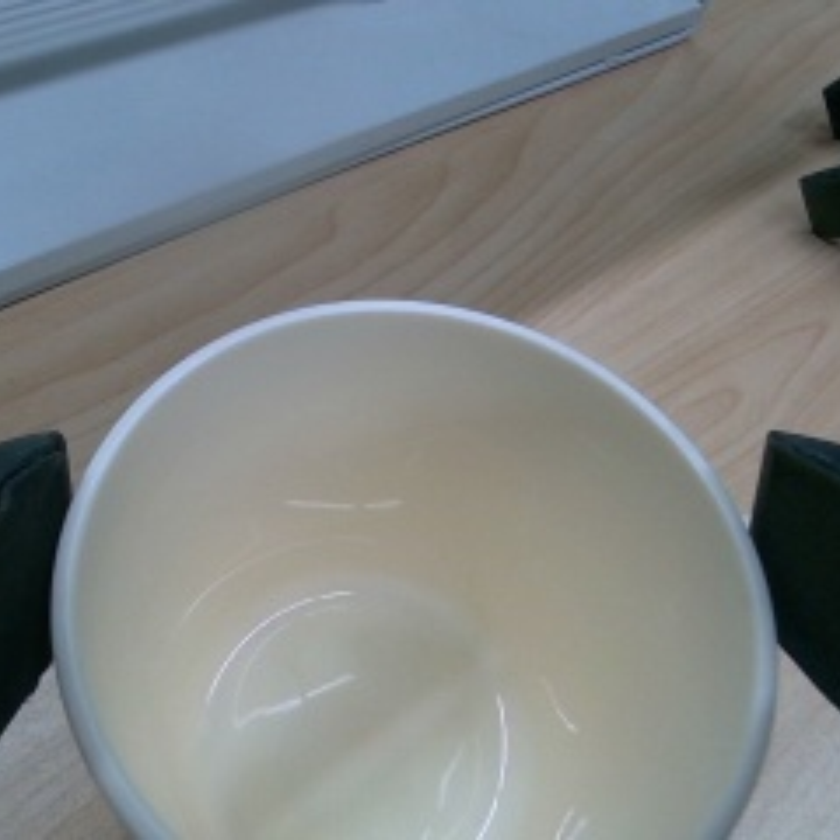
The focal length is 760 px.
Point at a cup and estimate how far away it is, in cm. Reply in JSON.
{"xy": [418, 509], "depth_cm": 12.5}
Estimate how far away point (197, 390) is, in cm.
9.6
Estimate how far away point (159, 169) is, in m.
0.24
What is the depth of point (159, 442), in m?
0.10
